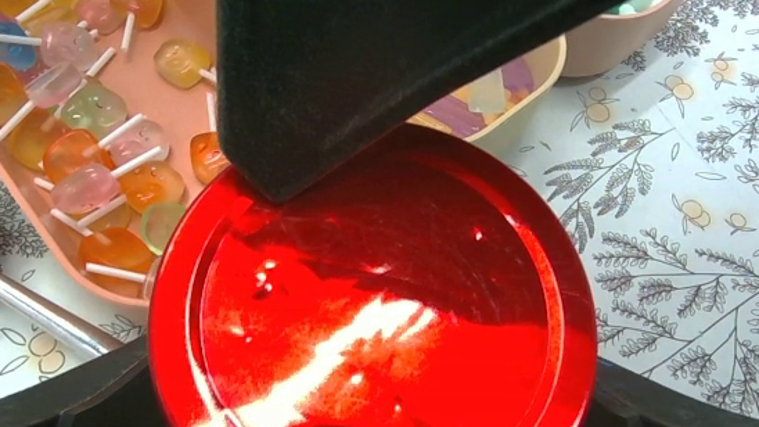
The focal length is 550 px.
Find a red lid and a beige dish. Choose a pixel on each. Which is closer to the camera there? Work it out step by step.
Red lid: at (371, 344), depth ≈ 7.6 cm
Beige dish: at (600, 43), depth ≈ 23.1 cm
Compare the depths: 7.6 < 23.1
Closer: red lid
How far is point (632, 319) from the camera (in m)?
0.214
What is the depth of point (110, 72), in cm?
23.5
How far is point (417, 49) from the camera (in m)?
0.062
